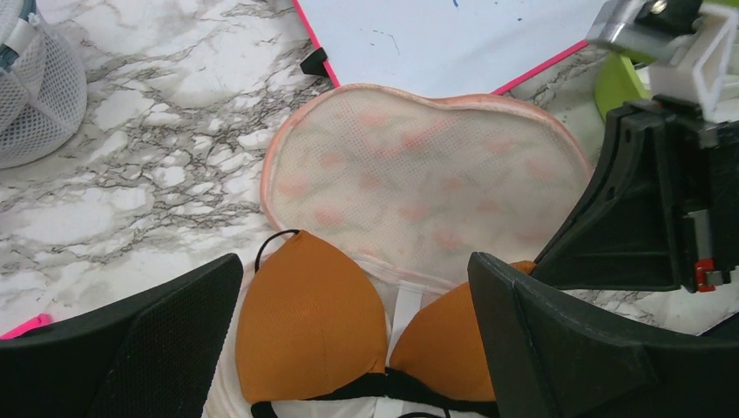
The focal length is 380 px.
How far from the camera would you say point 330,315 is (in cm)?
29.0

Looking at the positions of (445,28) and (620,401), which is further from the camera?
(445,28)

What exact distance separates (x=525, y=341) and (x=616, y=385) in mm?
36

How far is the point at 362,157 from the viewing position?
1.218 feet

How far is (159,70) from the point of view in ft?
1.337

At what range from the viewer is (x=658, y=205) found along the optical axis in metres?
0.200

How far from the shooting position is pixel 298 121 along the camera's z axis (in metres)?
0.368

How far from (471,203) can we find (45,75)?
41.0cm

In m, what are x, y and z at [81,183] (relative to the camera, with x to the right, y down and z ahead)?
(-0.282, -0.030, 0.361)

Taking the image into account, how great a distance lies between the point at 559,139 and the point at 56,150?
488 mm

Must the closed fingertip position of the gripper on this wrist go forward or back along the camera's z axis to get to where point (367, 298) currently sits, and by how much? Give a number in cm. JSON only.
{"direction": "forward", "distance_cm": 15.7}

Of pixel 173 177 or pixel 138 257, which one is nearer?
pixel 138 257

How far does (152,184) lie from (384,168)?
0.228m

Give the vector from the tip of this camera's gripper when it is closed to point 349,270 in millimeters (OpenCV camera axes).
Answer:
(-13, 28, 164)

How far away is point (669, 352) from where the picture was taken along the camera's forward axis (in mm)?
52

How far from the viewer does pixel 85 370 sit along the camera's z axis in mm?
67

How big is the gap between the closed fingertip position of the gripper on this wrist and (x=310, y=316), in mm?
158

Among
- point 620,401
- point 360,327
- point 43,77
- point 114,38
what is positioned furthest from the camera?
point 114,38

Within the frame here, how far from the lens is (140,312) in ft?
0.282

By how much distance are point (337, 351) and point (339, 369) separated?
0.58 inches

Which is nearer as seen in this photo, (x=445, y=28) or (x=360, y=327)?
(x=360, y=327)

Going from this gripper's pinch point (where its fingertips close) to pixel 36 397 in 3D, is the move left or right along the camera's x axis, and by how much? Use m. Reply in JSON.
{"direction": "left", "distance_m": 0.045}

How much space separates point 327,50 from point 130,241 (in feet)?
0.881

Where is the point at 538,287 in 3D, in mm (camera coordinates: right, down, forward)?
(45, 20, 103)

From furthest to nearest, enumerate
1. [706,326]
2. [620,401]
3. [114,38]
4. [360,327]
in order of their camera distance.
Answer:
[114,38] > [706,326] > [360,327] > [620,401]

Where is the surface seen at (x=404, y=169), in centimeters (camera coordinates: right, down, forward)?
(3.1, -4.4, 37.0)

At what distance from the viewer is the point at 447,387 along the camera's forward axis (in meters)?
0.296
